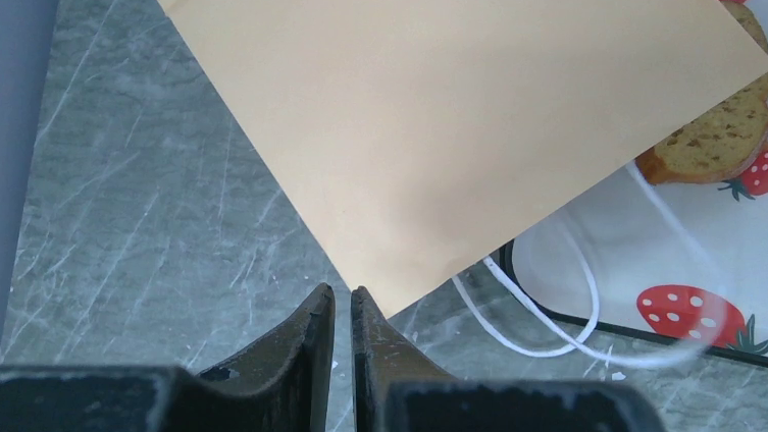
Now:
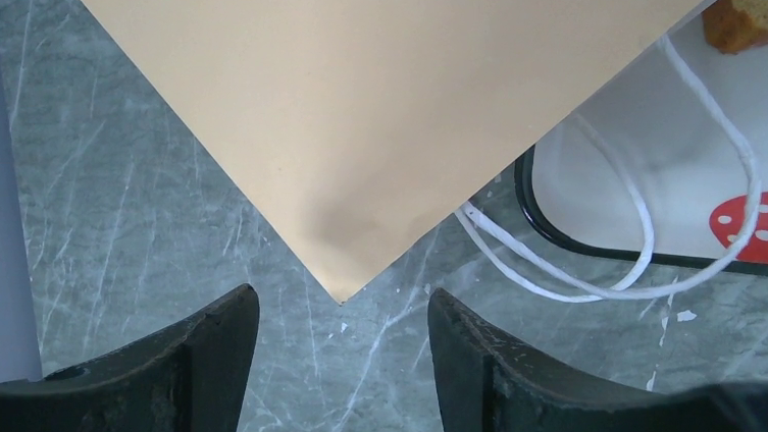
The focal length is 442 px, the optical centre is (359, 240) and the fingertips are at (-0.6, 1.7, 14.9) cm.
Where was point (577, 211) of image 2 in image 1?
[543, 283]
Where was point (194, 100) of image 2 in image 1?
[279, 147]
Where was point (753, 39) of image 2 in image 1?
[666, 177]
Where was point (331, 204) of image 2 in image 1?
[383, 243]
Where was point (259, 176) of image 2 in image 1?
[325, 214]
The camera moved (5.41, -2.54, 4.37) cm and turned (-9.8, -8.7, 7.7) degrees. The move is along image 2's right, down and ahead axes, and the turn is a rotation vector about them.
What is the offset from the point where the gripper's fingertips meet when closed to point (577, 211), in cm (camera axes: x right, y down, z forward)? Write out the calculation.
Same point in image 1: (543, 283)
Lens distortion: small
Corrected for the turn = (543, 283) rotated by (9.8, 8.7, -7.7) degrees = (628, 176)
Parallax in x = 628 - 577 = 51 px
Pixels from centre = 628 - 359 = 269 px
Depth = (focal length · move right - pixels from centre · move ahead) / parallax = (442 · 5.41 - 269 · 4.37) / 51 = (2391.22 - 1175.53) / 51 = 1215.69 / 51 = 23.8 cm
Right of the camera = (x - centre x) · depth / focal length = (577 - 359) · 23.8 / 442 = 11.7 cm
Down from the camera = (y - centre y) · depth / focal length = (211 - 240) · 23.8 / 442 = -1.6 cm
From the fingertips = (right, down, depth) - fingertips = (11.7, -1.6, 23.8) - (-0.6, 1.7, 14.9) = (12.3, -3.3, 8.9) cm
Would closing now pinch that exact spot? no
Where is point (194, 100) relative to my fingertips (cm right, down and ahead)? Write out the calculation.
Same point in image 1: (279, 147)
Lens distortion: small
Corrected for the turn = (279, 147) rotated by (9.8, 8.7, -7.7) degrees = (327, 75)
Parallax in x = 327 - 194 = 133 px
Pixels from centre = 327 - 359 = -32 px
Depth = (focal length · move right - pixels from centre · move ahead) / parallax = (442 · 5.41 - (-32) · 4.37) / 133 = (2391.22 - (-139.84)) / 133 = 2531.06 / 133 = 19.0 cm
Right of the camera = (x - centre x) · depth / focal length = (194 - 359) · 19.0 / 442 = -7.1 cm
Down from the camera = (y - centre y) · depth / focal length = (100 - 240) · 19.0 / 442 = -6.0 cm
From the fingertips = (right, down, depth) - fingertips = (-7.1, -6.0, 19.0) - (-0.6, 1.7, 14.9) = (-6.5, -7.7, 4.1) cm
Would closing now pinch that exact spot? no
